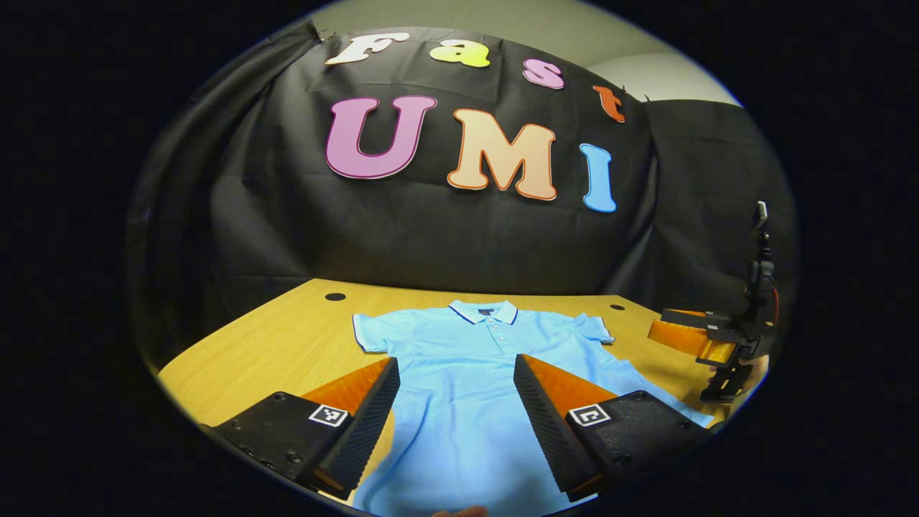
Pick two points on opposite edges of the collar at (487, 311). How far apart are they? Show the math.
Actual size ~ 14.0 cm
Edges: (455, 311), (517, 312)
Size in pixels = sqrt((517 - 455)**2 + (312 - 311)**2) = 62 px
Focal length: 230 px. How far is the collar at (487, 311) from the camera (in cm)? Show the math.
Depth = focal length * actual size / size in pixels = 230 * 14.0 / 62 = 51.9 cm
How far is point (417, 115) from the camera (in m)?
0.509
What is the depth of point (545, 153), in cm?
58.0
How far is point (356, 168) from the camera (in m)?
0.530
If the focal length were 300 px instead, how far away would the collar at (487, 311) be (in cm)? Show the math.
Depth = focal length * actual size / size in pixels = 300 * 14.0 / 62 = 67.7 cm
